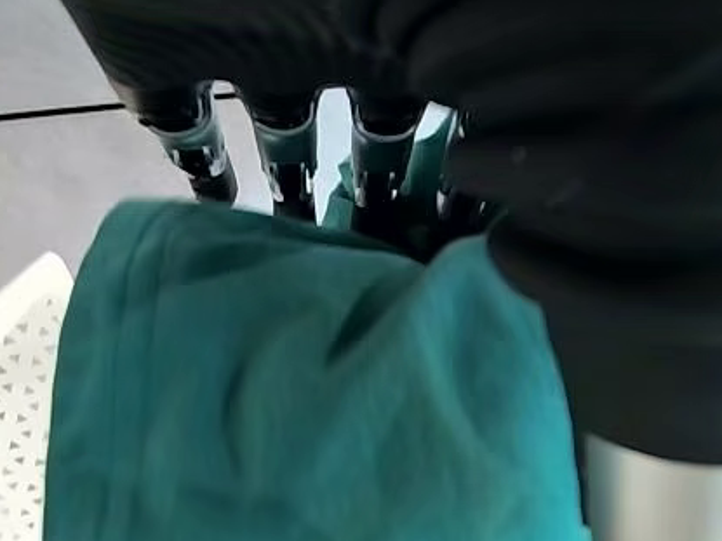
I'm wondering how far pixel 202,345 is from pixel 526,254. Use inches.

~2.9 in.

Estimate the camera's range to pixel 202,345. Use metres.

~0.114 m.

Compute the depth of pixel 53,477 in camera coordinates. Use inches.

~4.4 in.

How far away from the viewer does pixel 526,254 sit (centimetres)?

~6.4 cm.

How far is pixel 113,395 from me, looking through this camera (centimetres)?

~11.3 cm.

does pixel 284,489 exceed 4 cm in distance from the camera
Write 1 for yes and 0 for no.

1

